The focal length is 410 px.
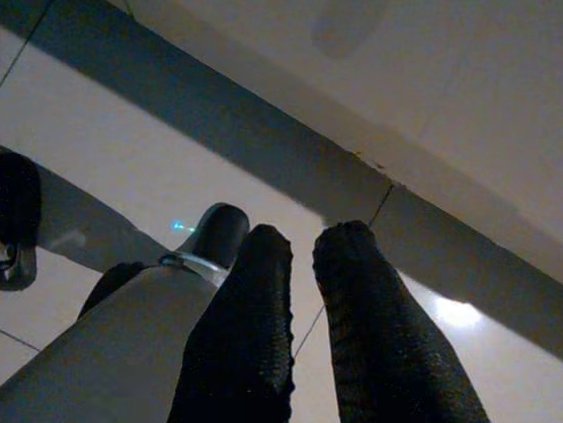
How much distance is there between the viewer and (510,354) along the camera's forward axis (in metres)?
0.646

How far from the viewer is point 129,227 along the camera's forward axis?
60.2cm

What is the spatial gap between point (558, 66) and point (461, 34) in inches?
2.05

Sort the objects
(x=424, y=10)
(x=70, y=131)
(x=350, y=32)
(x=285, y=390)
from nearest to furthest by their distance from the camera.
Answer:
(x=285, y=390)
(x=424, y=10)
(x=350, y=32)
(x=70, y=131)

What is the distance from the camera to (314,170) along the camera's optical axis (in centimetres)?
61.2

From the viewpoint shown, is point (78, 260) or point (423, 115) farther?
point (78, 260)

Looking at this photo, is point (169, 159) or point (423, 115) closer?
point (423, 115)

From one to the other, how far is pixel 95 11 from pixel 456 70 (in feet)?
1.785

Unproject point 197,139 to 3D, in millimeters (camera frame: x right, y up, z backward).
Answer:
(-125, 108, -603)

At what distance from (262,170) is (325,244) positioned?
0.523 meters

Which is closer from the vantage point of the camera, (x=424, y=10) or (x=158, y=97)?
(x=424, y=10)

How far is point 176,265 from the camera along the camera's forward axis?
0.255m

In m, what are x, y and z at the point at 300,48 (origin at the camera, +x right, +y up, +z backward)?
(0.016, 0.143, -0.354)

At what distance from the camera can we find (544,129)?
0.265 metres

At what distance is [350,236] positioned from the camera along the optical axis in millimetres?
89

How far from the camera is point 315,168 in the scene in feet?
2.006

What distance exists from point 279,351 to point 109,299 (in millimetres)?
132

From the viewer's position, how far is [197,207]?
1.992 ft

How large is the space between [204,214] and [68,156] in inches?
8.47

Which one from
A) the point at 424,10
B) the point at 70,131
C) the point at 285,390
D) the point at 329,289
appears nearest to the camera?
the point at 285,390

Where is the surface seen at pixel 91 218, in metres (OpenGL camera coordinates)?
(-0.282, -0.010, -0.597)

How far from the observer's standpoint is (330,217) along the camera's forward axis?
2.014 ft

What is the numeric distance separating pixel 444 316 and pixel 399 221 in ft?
0.550
